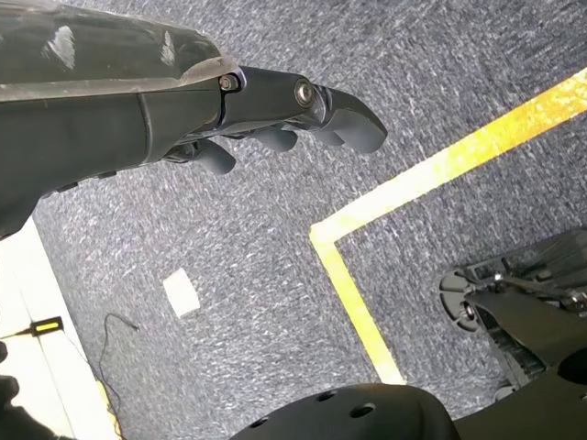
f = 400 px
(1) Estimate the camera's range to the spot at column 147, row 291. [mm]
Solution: Roughly 1233 millimetres.
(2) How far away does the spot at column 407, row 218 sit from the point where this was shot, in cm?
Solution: Roughly 67.2 centimetres.
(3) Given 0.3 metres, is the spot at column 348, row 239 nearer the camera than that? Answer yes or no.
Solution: No.
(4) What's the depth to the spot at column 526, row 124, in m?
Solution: Roughly 0.544 metres.
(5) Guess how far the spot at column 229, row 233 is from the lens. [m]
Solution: Roughly 0.950 metres.
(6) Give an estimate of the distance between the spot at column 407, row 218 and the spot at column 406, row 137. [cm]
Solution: Roughly 13.5 centimetres.
